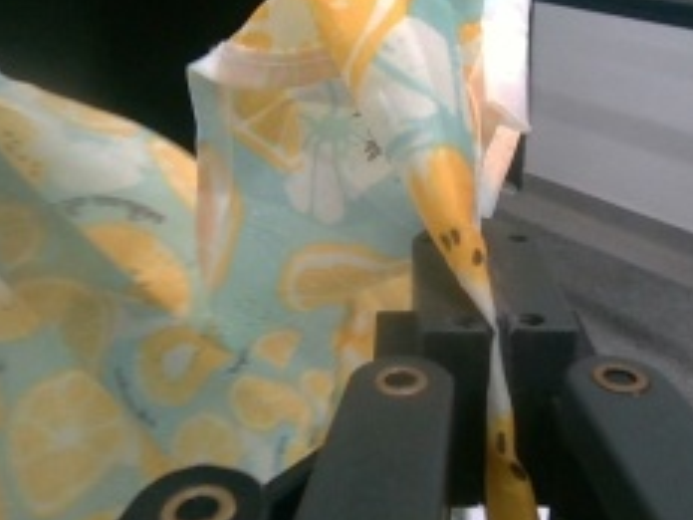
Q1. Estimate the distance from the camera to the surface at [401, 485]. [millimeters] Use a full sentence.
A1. The surface at [401, 485] lies at roughly 57 millimeters from the camera.

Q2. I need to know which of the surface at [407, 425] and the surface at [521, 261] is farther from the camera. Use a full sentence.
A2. Of the surface at [407, 425] and the surface at [521, 261], the camera is farther from the surface at [521, 261].

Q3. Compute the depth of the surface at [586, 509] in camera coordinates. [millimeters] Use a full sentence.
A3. The estimated depth of the surface at [586, 509] from the camera is 67 millimeters.

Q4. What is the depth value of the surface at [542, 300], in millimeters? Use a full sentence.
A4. The range from the camera to the surface at [542, 300] is 85 millimeters.

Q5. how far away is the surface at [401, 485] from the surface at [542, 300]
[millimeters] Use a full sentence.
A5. From the surface at [542, 300] to the surface at [401, 485] it is 38 millimeters.

